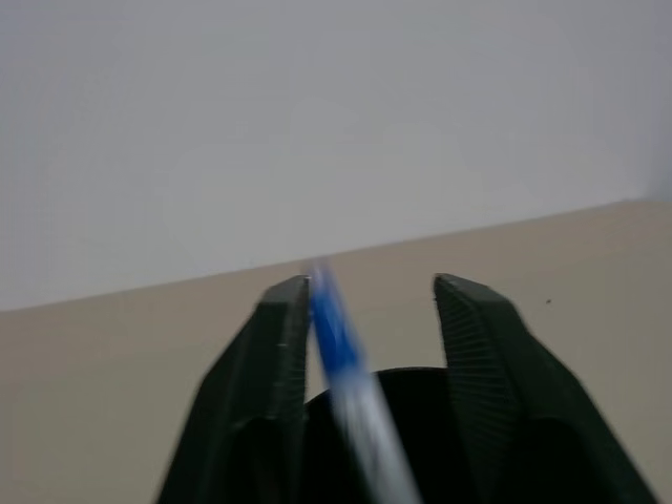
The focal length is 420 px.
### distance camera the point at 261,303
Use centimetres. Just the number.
8.1

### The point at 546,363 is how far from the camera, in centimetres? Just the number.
6.6

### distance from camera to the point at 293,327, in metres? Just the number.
0.075

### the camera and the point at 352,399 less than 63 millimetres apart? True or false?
false

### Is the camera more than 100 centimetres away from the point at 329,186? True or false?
false

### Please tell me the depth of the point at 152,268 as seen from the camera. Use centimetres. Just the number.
51.0

